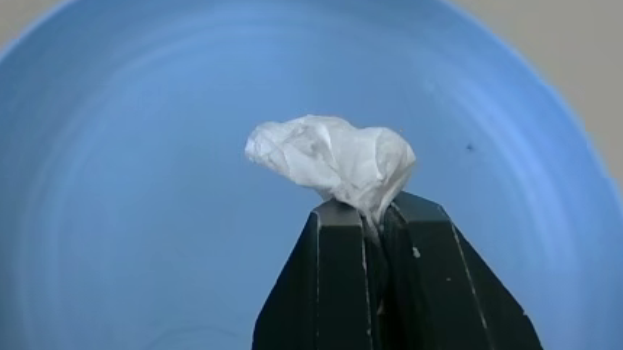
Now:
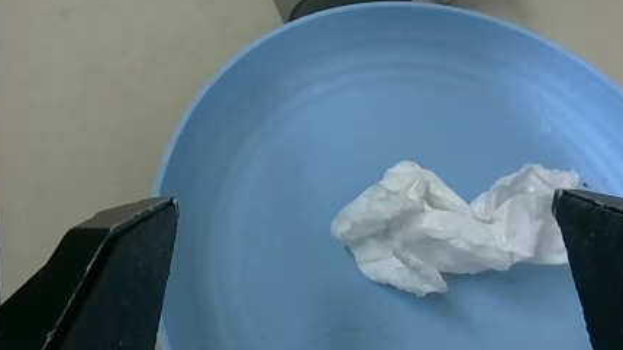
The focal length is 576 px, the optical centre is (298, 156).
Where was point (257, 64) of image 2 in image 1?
[81, 19]
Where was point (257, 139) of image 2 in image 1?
[88, 110]
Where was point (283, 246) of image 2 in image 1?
[121, 235]
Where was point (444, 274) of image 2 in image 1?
hidden
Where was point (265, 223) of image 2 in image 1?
[99, 209]
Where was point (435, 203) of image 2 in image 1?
moved
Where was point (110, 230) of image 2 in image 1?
on the gripper
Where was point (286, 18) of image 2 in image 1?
out of view
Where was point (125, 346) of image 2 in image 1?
on the gripper
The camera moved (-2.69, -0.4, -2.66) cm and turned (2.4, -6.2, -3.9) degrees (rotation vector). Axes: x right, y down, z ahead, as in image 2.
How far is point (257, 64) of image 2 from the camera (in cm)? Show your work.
In image 1: (81, 19)
Lens distortion: small
Corrected for the turn = (81, 19) rotated by (-2.4, 6.2, 3.9) degrees = (160, 37)
Shift in x = 160 - 257 = -97 px
Pixels from centre = 160 - 298 = -138 px
Depth = (focal length * move right - pixels from centre * move ahead) / shift = (576 * (-2.69) - (-138) * (-2.66)) / (-97) = (-1549.44 - 367.08) / (-97) = -1916.52 / (-97) = 19.8 cm
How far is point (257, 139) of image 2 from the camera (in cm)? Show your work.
In image 1: (88, 110)
Lens distortion: small
Corrected for the turn = (88, 110) rotated by (-2.4, 6.2, 3.9) degrees = (159, 124)
Shift in x = 159 - 257 = -98 px
Pixels from centre = 159 - 298 = -139 px
Depth = (focal length * move right - pixels from centre * move ahead) / shift = (576 * (-2.69) - (-139) * (-2.66)) / (-98) = (-1549.44 - 369.74) / (-98) = -1919.18 / (-98) = 19.6 cm
